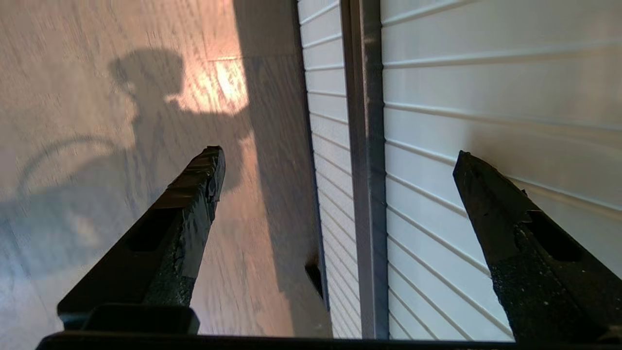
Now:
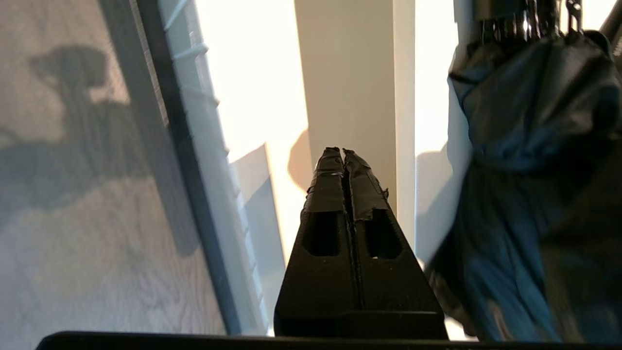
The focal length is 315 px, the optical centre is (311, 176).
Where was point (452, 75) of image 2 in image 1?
out of view
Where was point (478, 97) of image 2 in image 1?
out of view
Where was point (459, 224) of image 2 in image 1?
out of view
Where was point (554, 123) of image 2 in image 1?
out of view
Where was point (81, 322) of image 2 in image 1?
out of view
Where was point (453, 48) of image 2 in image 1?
out of view
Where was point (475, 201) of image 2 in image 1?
out of view
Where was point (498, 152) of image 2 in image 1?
out of view
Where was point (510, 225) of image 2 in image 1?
out of view
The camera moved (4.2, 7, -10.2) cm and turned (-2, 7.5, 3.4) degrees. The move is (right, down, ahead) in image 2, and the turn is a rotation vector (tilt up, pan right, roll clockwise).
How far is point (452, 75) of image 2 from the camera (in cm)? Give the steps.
Match in image 1: out of view, so can't triangulate
Depth ≈ 18.9 cm
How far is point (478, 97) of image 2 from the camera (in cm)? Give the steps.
Match in image 1: out of view, so can't triangulate
Depth ≈ 18.4 cm
